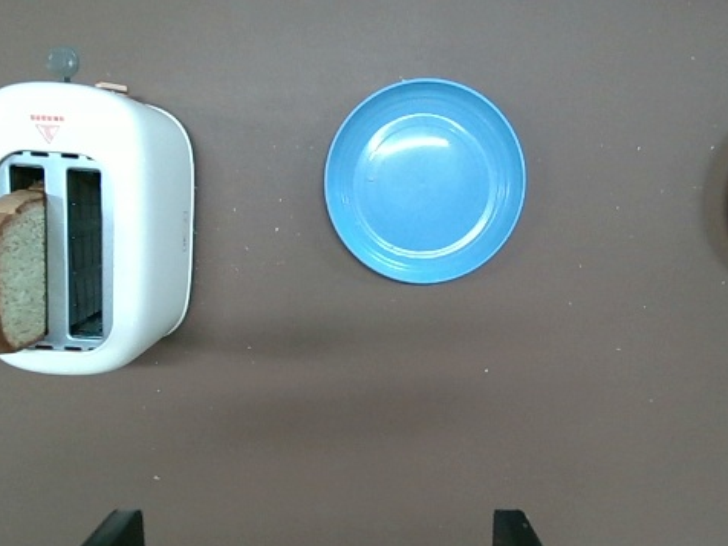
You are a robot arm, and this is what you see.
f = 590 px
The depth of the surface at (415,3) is 59 centimeters.
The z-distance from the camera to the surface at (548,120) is 61 centimeters.
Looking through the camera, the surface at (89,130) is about 43 centimeters away.
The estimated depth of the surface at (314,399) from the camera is 64 centimeters.
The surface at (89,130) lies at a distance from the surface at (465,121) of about 35 centimeters.
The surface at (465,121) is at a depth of 60 centimeters.
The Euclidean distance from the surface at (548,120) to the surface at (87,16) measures 46 centimeters.
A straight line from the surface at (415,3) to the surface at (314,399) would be 42 centimeters long.
